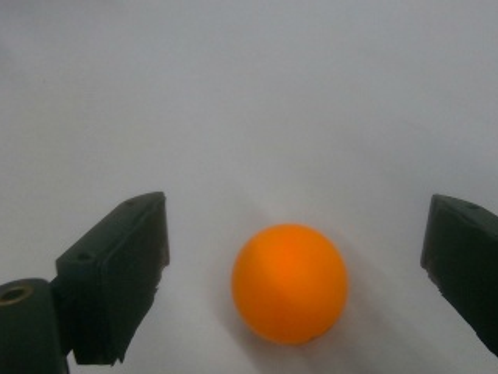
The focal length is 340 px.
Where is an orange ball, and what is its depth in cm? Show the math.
Location: (290, 281)
Edges: (289, 225), (289, 345)
Span in the image = 345 - 225 = 120 px
Real span ~ 4.0 cm
Distance from the camera = focal length * real span / span in the image = 340 * 4.0 / 120 = 11.3 cm
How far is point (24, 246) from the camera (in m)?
0.16
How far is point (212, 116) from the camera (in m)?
0.20
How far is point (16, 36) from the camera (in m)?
0.25
